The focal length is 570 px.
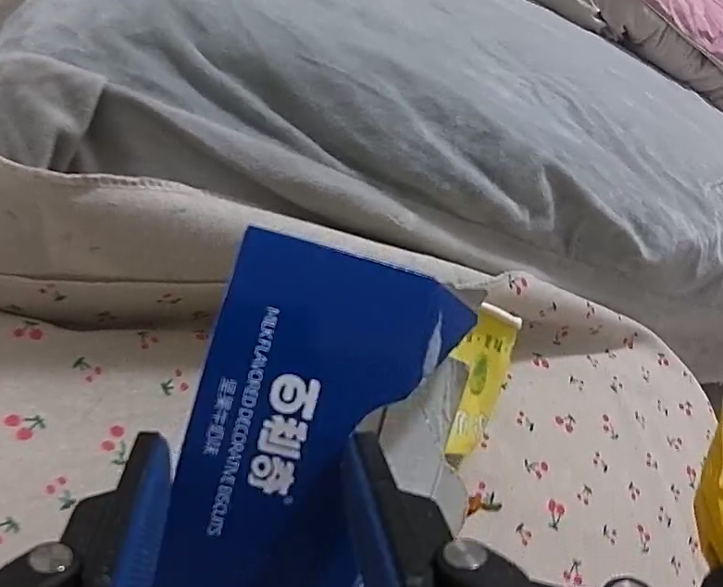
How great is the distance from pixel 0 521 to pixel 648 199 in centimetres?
46.2

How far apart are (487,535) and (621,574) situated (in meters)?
0.099

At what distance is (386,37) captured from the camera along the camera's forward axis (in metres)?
0.340

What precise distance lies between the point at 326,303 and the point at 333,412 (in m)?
0.024

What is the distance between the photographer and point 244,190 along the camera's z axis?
0.239m

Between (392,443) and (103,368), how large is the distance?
15.8 centimetres

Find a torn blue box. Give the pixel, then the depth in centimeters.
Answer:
[297,440], 12.1 centimeters

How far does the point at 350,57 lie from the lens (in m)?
0.267

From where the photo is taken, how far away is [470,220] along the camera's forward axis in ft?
1.016

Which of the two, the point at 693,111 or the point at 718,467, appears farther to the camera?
the point at 693,111

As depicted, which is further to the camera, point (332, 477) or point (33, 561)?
point (332, 477)

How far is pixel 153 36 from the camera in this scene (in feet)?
0.695

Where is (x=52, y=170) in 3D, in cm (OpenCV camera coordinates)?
(-11.3, -4.7, 18.5)

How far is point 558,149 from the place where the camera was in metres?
0.360

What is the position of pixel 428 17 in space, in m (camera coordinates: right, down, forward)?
(0.070, -0.252, 0.481)

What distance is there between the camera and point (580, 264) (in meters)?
0.371

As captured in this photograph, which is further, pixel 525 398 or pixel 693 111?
pixel 693 111

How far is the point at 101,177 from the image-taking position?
0.196 meters
